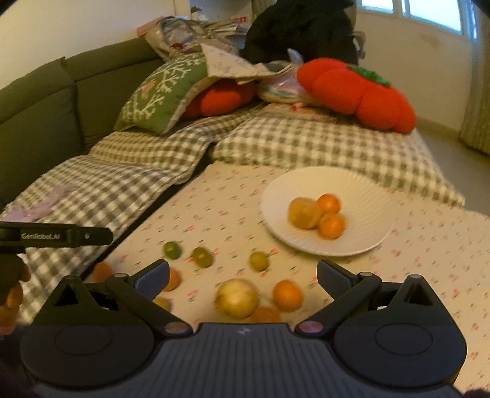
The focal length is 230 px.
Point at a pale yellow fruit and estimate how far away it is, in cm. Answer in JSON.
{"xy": [236, 297], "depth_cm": 24.2}
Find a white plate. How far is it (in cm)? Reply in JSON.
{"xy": [367, 195], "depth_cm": 34.9}
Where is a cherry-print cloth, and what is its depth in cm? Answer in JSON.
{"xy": [214, 211], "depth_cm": 41.6}
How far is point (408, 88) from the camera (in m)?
1.527
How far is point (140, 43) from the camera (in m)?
0.777
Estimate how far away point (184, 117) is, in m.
0.635
